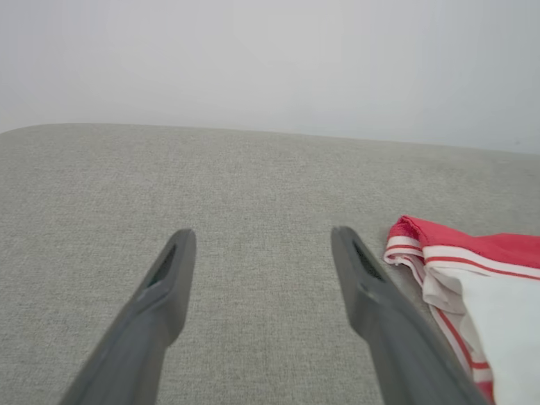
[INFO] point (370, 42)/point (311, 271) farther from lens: point (370, 42)
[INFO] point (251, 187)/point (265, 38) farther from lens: point (265, 38)
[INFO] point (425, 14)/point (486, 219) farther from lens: point (425, 14)
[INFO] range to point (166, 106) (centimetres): 61.5
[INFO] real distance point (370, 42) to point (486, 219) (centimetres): 38.5
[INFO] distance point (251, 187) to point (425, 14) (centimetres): 46.4
